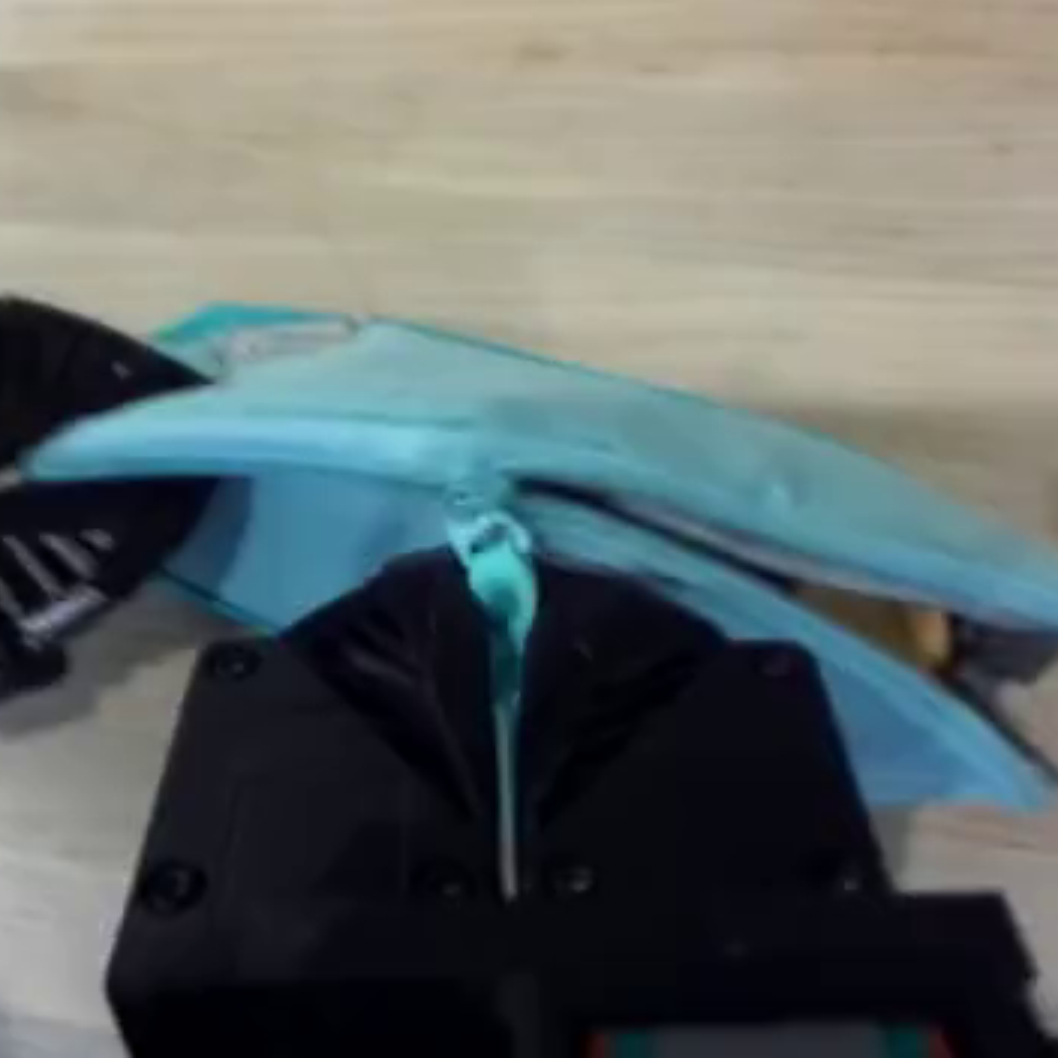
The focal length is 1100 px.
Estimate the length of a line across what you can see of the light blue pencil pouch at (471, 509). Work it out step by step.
True size ≈ 20.5 cm
Edges: (124, 409), (1034, 672)
Size in pixels = √((1034 − 124)² + (672 − 409)²) = 947 px
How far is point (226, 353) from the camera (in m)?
0.247
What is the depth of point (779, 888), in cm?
11.5
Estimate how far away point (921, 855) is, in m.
0.268
